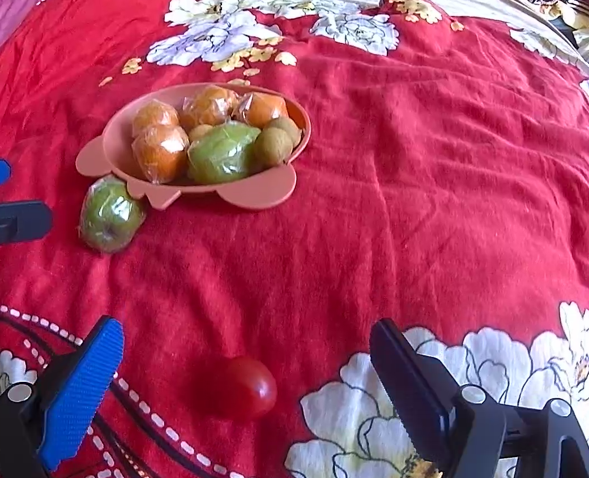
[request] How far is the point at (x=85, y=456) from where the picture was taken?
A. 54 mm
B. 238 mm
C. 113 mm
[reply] C. 113 mm
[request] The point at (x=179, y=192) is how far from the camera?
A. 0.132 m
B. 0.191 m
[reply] B. 0.191 m
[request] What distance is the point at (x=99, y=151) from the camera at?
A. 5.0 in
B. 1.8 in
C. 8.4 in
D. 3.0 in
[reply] C. 8.4 in
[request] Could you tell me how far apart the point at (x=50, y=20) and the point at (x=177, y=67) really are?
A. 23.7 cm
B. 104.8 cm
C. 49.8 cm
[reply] A. 23.7 cm
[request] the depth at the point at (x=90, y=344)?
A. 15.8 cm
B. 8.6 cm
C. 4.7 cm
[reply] B. 8.6 cm
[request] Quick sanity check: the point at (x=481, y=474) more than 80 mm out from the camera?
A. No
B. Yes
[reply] A. No
